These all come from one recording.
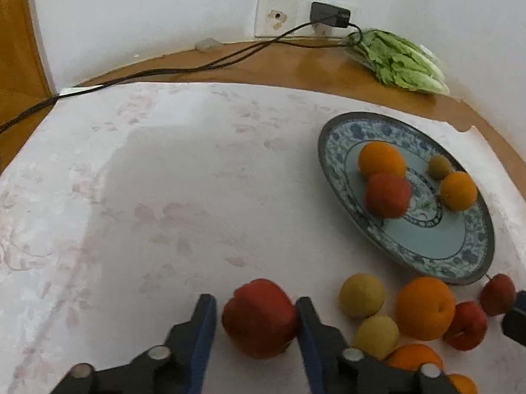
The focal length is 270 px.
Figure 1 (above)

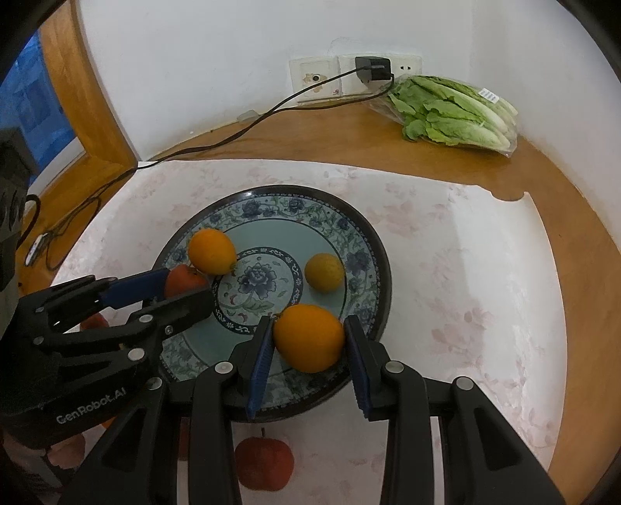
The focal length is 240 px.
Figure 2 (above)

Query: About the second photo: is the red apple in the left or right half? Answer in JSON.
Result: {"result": "left"}
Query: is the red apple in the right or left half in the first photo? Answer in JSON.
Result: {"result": "right"}
